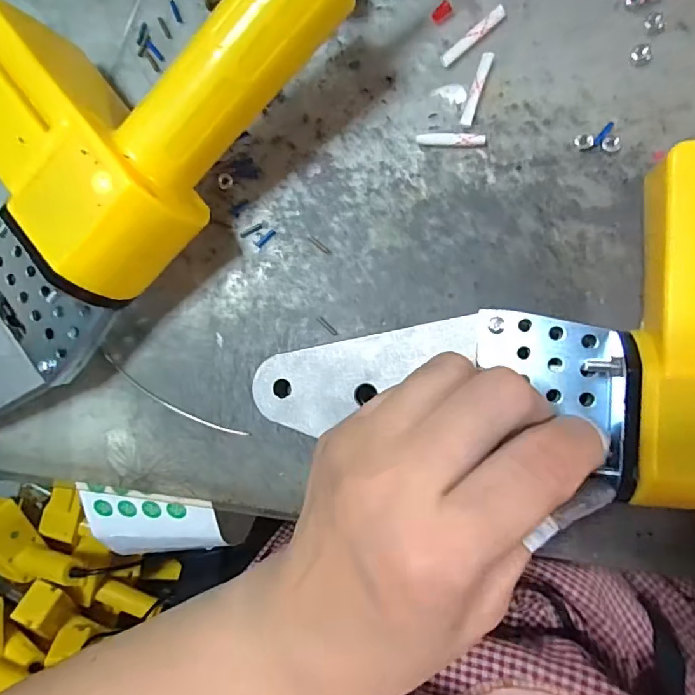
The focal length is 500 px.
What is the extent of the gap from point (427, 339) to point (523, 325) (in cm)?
3.4

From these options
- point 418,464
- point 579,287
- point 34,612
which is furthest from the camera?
point 34,612

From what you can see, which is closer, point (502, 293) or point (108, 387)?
point (502, 293)

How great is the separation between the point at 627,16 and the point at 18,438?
1.078 feet

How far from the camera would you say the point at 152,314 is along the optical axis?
23.5 centimetres

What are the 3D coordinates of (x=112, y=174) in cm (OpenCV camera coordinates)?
(-8.3, -6.1, 17.8)

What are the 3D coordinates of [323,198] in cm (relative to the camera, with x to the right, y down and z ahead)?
(-1.1, -6.6, 22.3)

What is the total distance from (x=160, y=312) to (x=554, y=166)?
0.602ft

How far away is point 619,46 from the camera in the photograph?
20.4cm

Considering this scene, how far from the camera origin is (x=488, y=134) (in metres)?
0.21

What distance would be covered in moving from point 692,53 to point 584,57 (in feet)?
0.13

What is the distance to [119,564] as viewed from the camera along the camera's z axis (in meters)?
0.76

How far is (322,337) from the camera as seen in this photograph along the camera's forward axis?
0.723 feet

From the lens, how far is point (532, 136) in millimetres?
208

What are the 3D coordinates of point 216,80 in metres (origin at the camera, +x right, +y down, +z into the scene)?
(-0.045, -0.092, 0.174)

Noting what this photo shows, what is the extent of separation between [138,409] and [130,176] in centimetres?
10.8

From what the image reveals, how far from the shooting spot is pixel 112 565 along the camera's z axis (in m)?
0.75

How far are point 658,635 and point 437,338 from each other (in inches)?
9.85

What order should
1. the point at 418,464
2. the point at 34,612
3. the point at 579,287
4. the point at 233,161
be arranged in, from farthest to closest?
the point at 34,612 > the point at 233,161 > the point at 579,287 > the point at 418,464

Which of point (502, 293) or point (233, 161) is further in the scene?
point (233, 161)

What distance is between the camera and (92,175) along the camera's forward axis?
179 millimetres

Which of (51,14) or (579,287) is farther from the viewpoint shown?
(51,14)

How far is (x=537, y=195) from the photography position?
0.680 ft
